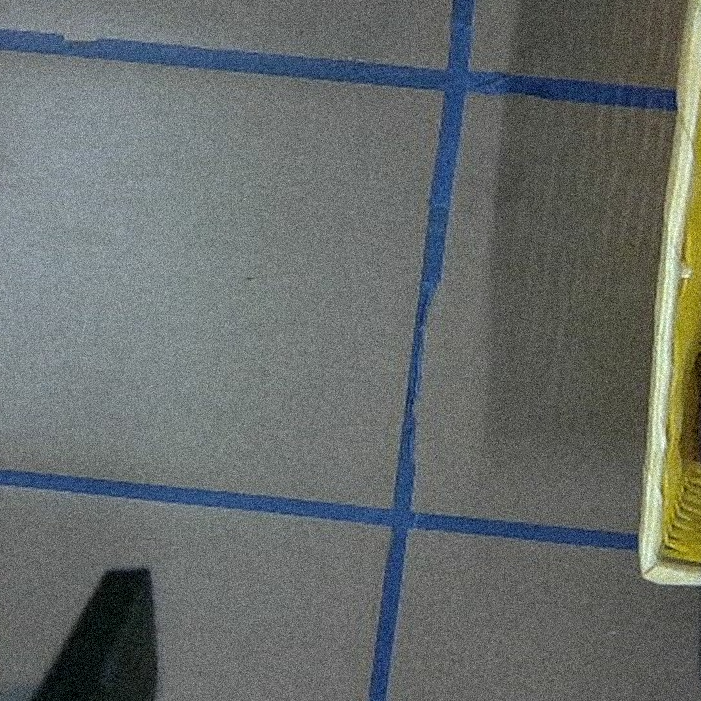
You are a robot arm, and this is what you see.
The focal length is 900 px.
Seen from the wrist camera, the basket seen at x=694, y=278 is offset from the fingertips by 14.1 cm to the right.
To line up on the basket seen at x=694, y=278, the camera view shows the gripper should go up.
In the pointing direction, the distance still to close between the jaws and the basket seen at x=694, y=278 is 25.0 cm.
